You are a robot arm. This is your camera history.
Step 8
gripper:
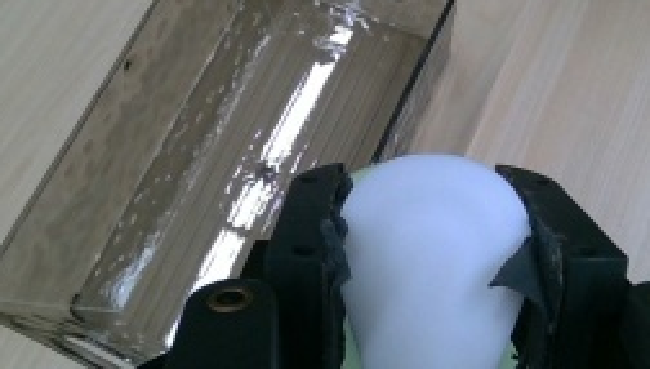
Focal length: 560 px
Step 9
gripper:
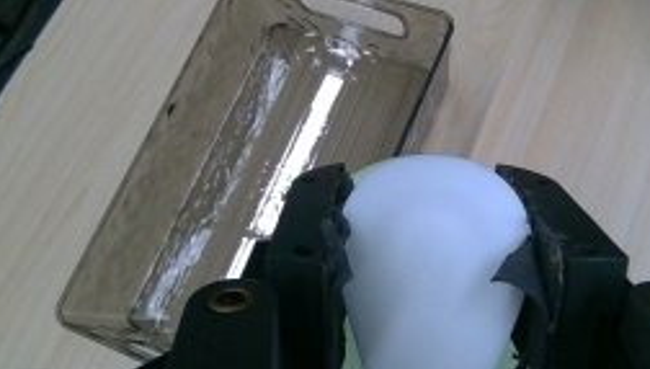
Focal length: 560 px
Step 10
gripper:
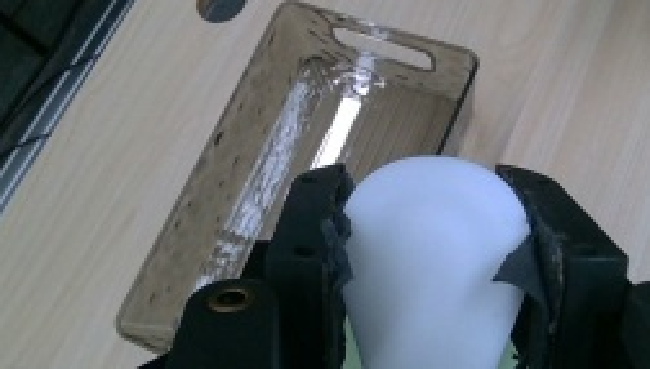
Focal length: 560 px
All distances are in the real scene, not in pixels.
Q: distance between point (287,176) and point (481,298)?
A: The distance of point (287,176) from point (481,298) is about 0.377m.
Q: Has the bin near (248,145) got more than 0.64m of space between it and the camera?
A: nope
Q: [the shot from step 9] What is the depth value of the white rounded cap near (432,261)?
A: In camera coordinates, the white rounded cap near (432,261) has a depth of 0.088m.
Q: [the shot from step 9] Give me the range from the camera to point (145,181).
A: Point (145,181) appears at a camera distance of 0.374m.
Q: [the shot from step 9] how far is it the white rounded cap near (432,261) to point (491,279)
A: Going straight from the white rounded cap near (432,261) to point (491,279) covers 0.010m.
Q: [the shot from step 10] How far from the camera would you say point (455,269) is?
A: Point (455,269) is at a depth of 0.087m.
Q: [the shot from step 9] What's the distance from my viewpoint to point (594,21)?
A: Seen from the camera, point (594,21) lies at a depth of 0.403m.
